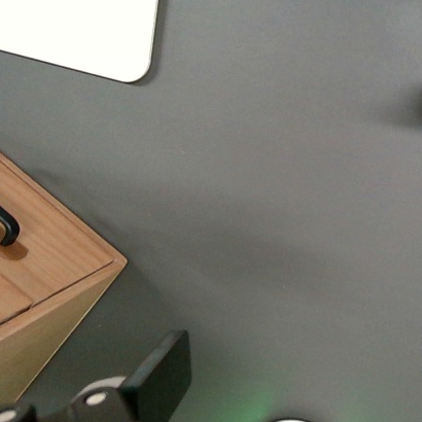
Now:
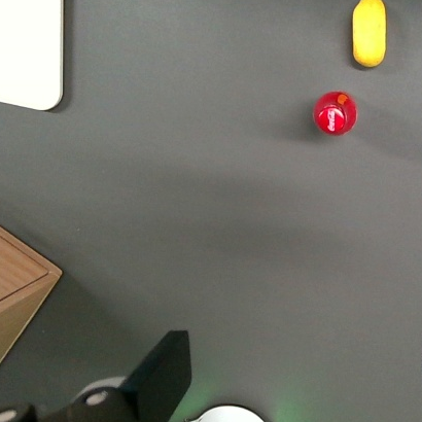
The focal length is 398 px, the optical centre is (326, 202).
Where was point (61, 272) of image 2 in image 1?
[126, 261]
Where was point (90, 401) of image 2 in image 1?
on the gripper
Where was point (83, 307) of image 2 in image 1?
[146, 301]
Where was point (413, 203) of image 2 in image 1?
out of view
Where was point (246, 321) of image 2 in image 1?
[323, 326]
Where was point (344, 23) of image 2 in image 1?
out of view
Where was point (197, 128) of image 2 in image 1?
[292, 108]
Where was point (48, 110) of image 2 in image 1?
[132, 83]
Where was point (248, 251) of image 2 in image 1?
[334, 248]
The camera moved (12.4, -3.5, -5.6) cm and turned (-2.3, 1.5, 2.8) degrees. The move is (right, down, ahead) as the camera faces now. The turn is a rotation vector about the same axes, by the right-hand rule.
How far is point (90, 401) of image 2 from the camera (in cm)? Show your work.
Match in image 1: it moves with the camera, so can't triangulate
Depth ≈ 9.5 cm
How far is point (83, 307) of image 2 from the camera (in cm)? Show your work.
Match in image 1: (146, 301)
Lens distortion: small
With the camera's turn undone = (146, 301) rotated by (2.3, -1.5, -2.8) degrees = (140, 294)
Parallax in x = 140 − 83 = 57 px
Pixels from centre = 140 − 326 = -186 px
Depth = (focal length × move right − pixels from centre × move ahead) / parallax = (398 × 12.4 − (-186) × (-5.6)) / 57 = (4935.2 − 1041.6) / 57 = 3893.6 / 57 = 68.3 cm
